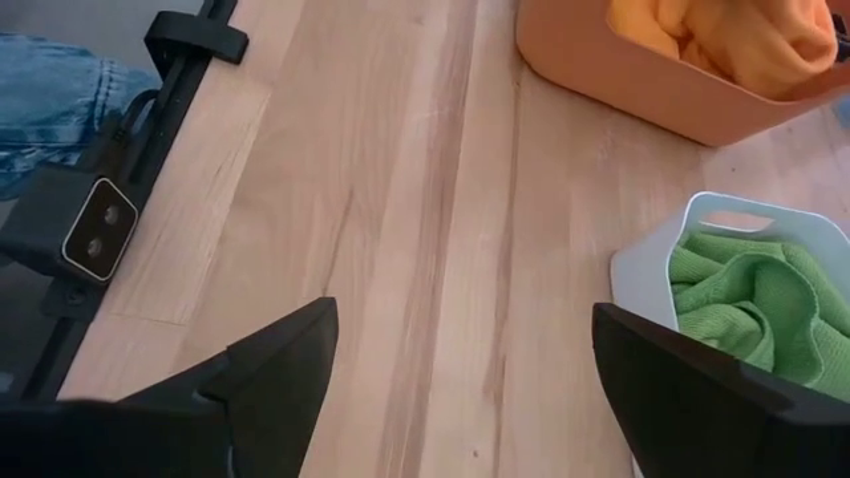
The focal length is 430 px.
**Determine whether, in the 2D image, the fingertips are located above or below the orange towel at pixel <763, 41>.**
The fingertips appear below the orange towel at pixel <763, 41> in the 2D image.

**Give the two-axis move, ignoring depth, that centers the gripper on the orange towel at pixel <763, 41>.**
Move 25.2 cm right and 8.4 cm up.

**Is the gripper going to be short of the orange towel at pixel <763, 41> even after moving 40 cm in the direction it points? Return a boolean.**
false

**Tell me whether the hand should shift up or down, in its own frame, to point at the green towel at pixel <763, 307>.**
It's down.

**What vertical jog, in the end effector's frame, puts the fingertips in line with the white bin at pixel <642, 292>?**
Move the gripper 7.4 cm down.

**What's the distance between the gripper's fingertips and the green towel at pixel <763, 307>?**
It's 23.5 cm.

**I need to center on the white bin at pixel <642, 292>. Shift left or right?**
I'd say right.

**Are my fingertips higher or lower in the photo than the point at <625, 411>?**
The fingertips are higher in the photo.

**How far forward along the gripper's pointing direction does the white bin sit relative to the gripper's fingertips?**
About 15.4 cm along the axis.

